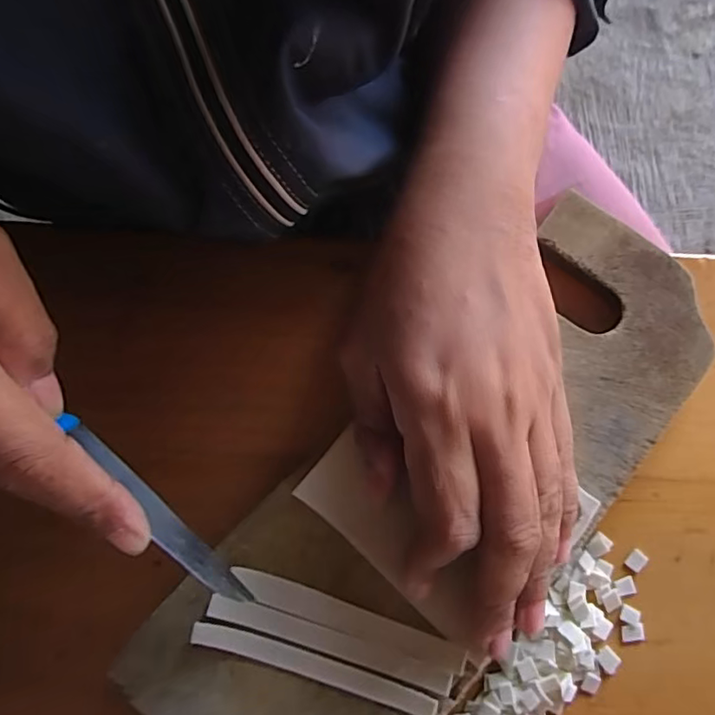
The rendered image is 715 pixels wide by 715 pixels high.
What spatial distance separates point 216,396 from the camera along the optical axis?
0.783ft

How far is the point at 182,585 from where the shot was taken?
8.52 inches

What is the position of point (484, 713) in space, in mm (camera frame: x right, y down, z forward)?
(48, 132, 208)

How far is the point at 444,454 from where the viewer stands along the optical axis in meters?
0.17

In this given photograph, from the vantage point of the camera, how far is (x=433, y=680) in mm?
201

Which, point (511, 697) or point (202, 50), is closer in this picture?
point (202, 50)

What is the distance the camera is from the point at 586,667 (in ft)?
0.69

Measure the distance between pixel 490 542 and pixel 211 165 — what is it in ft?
0.49

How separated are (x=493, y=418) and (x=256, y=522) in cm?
10.5

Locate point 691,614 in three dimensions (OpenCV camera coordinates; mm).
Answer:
(131, 100, 211)

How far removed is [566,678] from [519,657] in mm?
18

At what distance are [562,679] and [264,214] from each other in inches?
8.02

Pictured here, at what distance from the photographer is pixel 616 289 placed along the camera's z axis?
0.727 ft

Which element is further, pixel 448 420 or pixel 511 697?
pixel 511 697

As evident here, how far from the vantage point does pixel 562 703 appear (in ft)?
0.69

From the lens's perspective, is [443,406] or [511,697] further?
[511,697]

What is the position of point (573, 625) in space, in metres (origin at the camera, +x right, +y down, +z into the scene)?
(0.084, 0.102, 0.211)

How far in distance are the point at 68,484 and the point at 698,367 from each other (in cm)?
22.7

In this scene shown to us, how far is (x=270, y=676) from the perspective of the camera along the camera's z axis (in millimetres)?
209

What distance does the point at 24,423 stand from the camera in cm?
15.5

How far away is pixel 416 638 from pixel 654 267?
0.576 ft
